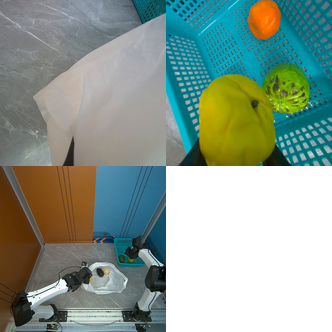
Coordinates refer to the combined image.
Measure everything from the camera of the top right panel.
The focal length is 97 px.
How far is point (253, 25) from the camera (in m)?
0.180
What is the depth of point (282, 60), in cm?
19.7
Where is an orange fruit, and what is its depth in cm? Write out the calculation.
Position in the image: (264, 19)
Edges: (248, 18), (280, 21)
Size in pixels = √((280 - 248)² + (21 - 18)²) = 32 px
True size ≈ 5.5 cm
Distance from the camera = focal length × true size / size in pixels = 97 × 5.5 / 32 = 16.7 cm
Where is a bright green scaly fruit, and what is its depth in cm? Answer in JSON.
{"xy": [285, 87], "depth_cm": 12.6}
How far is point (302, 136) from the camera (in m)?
0.157
